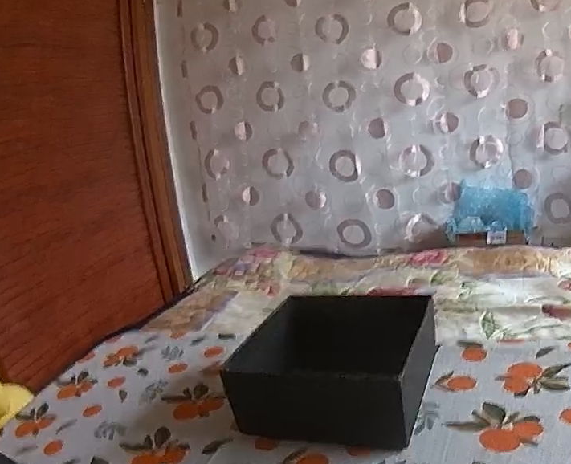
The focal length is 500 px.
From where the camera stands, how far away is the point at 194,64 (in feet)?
7.735

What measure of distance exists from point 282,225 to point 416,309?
203.6cm

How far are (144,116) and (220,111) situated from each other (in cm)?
93.9

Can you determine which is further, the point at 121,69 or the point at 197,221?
the point at 197,221

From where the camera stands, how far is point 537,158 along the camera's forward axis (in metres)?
1.939

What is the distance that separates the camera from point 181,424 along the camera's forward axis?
36.9 centimetres

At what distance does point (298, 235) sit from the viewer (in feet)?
7.865

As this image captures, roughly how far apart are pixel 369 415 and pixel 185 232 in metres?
2.387

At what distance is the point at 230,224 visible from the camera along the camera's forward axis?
250.4 centimetres

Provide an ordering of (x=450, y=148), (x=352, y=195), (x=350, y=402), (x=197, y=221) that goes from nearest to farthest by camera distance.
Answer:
(x=350, y=402) → (x=450, y=148) → (x=352, y=195) → (x=197, y=221)

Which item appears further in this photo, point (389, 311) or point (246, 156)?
point (246, 156)

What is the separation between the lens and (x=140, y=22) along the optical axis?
1439 millimetres

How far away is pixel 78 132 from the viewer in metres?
1.214

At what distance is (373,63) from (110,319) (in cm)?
151.2

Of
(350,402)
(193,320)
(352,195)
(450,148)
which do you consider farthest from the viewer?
(352,195)

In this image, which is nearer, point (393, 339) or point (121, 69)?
point (393, 339)

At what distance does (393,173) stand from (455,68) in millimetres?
550

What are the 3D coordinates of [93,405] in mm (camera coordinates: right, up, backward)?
(-189, -152, -427)

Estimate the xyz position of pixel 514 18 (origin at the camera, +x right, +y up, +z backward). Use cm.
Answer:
(90.0, 96.5, -182.2)

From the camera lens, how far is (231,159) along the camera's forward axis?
7.927ft

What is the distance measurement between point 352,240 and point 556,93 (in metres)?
1.144

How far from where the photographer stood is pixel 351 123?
218.1 centimetres

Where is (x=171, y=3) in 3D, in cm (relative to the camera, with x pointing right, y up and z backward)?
(-62.8, 118.3, -231.8)
